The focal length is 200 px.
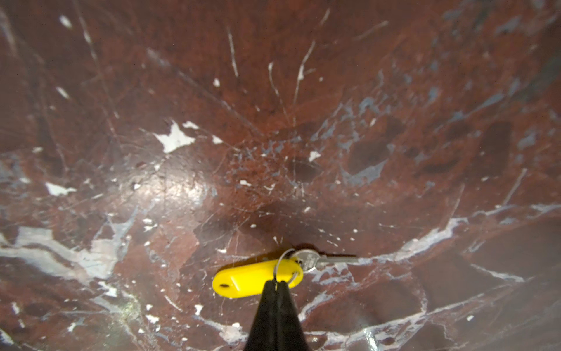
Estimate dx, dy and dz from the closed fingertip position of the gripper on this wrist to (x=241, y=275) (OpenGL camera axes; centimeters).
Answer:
(-1.5, 0.3, -0.7)

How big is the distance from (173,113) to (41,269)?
3.96 inches

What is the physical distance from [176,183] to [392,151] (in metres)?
0.088

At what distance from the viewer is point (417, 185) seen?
8.9cm

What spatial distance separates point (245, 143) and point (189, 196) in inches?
1.26

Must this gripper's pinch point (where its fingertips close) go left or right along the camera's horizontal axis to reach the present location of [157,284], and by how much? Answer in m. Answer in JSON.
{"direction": "left", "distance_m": 0.060}

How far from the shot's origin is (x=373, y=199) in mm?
91

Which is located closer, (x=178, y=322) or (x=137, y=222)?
(x=137, y=222)

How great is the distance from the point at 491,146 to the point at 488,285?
0.372 ft

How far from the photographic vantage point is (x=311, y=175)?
0.082m

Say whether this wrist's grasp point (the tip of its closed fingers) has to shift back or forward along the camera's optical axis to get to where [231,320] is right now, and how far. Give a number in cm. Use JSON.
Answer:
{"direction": "forward", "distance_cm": 3.3}

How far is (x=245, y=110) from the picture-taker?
0.067m

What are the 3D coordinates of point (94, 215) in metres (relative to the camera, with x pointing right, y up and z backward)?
(-0.073, -0.015, -0.081)

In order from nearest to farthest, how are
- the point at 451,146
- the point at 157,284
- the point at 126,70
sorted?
the point at 126,70
the point at 451,146
the point at 157,284

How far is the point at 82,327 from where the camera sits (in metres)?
0.116

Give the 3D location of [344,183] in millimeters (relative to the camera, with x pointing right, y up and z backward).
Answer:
(31, -3, -85)

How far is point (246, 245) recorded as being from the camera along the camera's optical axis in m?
0.097

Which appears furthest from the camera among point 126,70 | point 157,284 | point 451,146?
point 157,284

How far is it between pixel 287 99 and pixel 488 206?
0.384 feet

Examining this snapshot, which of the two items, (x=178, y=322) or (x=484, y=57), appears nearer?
(x=484, y=57)

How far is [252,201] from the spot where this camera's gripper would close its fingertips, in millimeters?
43

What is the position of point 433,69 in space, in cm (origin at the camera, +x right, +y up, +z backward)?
(5.4, 3.4, -6.7)

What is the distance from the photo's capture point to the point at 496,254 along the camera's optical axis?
0.393 feet

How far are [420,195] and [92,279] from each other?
164 mm

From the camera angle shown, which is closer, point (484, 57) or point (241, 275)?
point (484, 57)

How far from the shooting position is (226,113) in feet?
0.221

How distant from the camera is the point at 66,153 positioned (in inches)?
2.70
